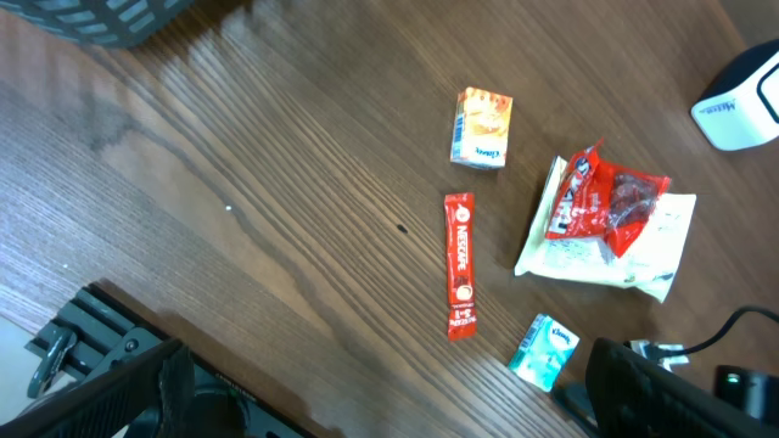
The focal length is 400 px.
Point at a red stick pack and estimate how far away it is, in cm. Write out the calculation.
Location: (458, 202)
Endpoints: (459, 194), (460, 338)
Apparent span = sqrt((460 - 459)^2 + (338 - 194)^2) = 144 px
Real span ≈ 15.7 cm
Distance from the camera = focal length * real span / apparent span = 400 * 15.7 / 144 = 43.6 cm
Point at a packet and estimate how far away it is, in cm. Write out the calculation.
Location: (482, 117)
Endpoints: (476, 166), (486, 91)
Apparent span = sqrt((486 - 476)^2 + (166 - 91)^2) = 76 px
Real span ≈ 7.7 cm
Distance from the camera = focal length * real span / apparent span = 400 * 7.7 / 76 = 40.5 cm
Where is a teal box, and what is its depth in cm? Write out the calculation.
Location: (550, 342)
Endpoints: (527, 380), (560, 325)
Apparent span = sqrt((560 - 527)^2 + (380 - 325)^2) = 64 px
Real span ≈ 7.3 cm
Distance from the camera = focal length * real span / apparent span = 400 * 7.3 / 64 = 45.6 cm
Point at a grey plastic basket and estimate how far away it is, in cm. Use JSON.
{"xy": [112, 23], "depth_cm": 26.8}
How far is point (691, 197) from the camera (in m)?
0.465
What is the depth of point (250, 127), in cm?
36.0
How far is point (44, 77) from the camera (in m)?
0.313
